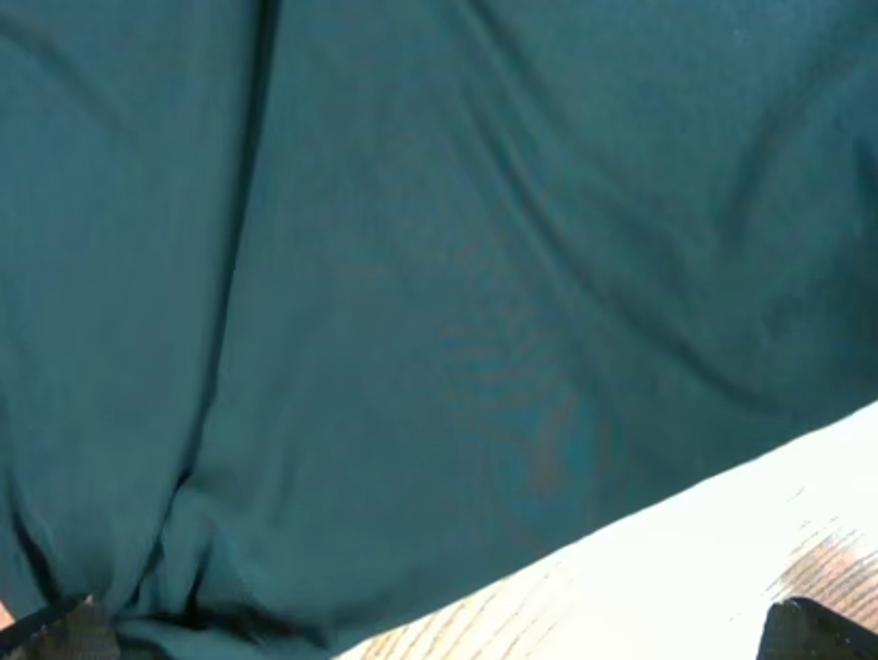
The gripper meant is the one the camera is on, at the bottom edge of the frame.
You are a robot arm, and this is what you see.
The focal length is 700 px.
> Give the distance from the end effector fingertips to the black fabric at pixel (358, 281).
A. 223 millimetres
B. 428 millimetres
A
